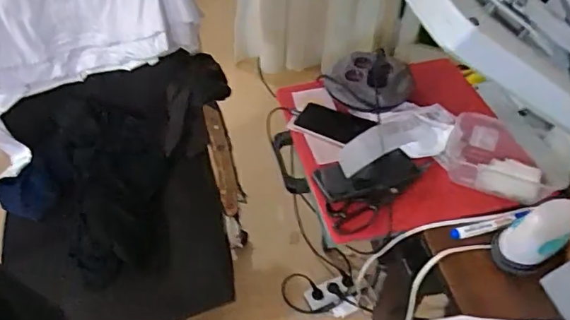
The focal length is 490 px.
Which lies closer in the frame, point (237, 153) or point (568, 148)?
point (568, 148)

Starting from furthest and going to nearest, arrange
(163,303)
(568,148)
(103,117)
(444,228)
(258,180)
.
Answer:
(258,180), (103,117), (163,303), (568,148), (444,228)

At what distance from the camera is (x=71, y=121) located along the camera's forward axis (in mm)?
1285

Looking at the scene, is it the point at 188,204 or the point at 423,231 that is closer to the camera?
the point at 423,231

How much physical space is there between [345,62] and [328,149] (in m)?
0.24

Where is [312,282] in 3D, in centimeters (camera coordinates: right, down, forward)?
(8.3, 38.5, 155.9)

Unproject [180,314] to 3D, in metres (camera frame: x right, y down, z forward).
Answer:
(-0.252, 0.374, 1.161)

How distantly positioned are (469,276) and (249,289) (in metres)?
0.89

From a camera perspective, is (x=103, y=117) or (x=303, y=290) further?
(x=303, y=290)

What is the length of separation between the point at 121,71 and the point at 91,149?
23.7 centimetres

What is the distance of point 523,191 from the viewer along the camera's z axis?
84.8cm

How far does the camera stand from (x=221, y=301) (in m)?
1.16

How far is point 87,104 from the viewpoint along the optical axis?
4.189 feet

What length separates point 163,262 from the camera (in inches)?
49.10

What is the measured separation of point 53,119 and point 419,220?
0.98 m

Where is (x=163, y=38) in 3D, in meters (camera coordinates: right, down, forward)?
(-0.294, -0.293, 1.154)

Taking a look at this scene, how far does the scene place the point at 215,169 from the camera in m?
1.16

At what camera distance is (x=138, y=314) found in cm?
115.8

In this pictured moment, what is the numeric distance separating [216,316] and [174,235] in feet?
1.18

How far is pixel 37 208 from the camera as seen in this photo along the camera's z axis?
1274mm

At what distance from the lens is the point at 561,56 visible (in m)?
0.94

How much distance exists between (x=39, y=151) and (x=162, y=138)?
0.34m

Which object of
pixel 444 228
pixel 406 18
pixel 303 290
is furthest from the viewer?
pixel 406 18
